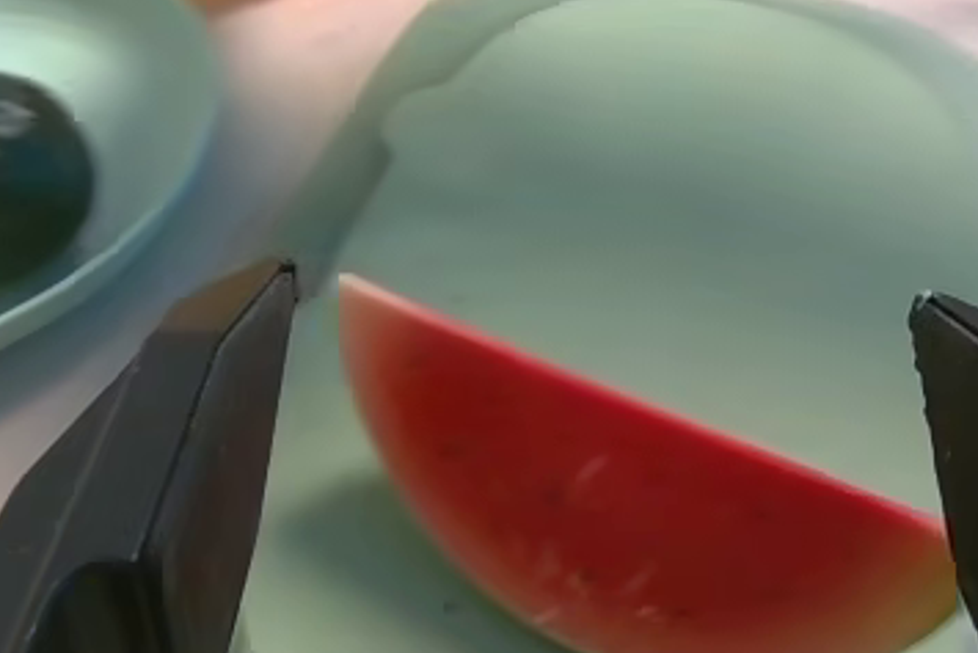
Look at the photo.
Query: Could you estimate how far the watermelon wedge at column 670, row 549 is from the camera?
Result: 18.1 centimeters
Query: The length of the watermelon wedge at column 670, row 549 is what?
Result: 10.0 centimeters
